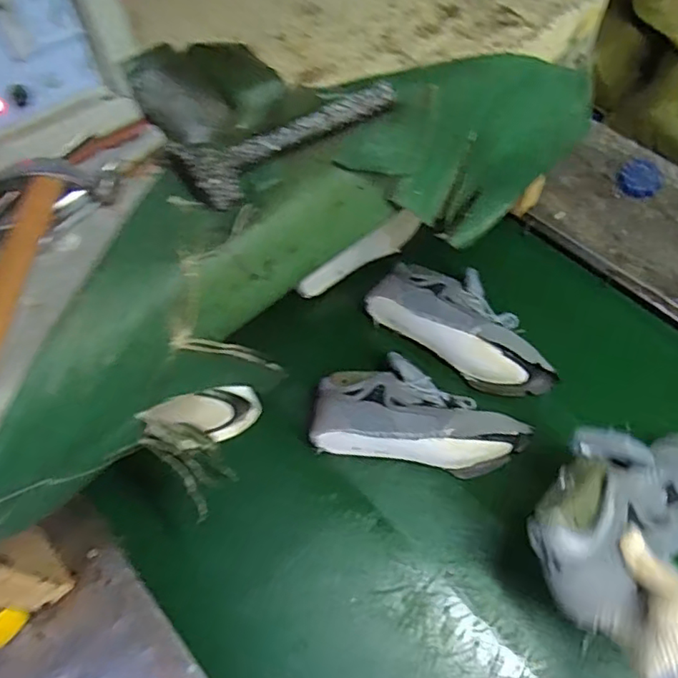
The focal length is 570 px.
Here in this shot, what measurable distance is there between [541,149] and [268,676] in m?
0.689

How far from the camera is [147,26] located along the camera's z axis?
24.23 inches

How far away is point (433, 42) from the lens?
1.967 ft

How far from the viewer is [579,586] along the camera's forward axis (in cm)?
54.2

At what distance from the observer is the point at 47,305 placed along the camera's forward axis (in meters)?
0.441

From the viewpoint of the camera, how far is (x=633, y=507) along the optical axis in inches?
22.33

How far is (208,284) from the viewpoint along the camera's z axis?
46.5 centimetres

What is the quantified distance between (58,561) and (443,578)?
1.504ft

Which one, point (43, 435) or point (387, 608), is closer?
point (43, 435)

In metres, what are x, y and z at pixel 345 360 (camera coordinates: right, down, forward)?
(0.011, 0.036, 0.930)

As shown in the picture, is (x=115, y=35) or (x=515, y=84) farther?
(x=515, y=84)

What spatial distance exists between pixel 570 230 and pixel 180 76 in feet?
2.092

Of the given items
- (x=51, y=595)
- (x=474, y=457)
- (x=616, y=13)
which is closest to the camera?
(x=51, y=595)

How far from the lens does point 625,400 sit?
968mm

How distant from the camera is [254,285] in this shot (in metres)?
0.493

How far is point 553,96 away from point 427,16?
0.165m

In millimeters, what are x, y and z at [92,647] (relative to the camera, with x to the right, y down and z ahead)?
(-274, 343, 633)

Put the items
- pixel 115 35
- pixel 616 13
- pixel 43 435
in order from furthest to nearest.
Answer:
pixel 616 13, pixel 115 35, pixel 43 435

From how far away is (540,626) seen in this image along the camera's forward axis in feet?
2.230

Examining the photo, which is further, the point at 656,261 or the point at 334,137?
the point at 656,261

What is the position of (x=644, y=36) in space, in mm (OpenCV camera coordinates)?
(852, -842, 1587)

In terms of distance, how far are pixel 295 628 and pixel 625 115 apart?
1653mm

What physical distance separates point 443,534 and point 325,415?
0.214m
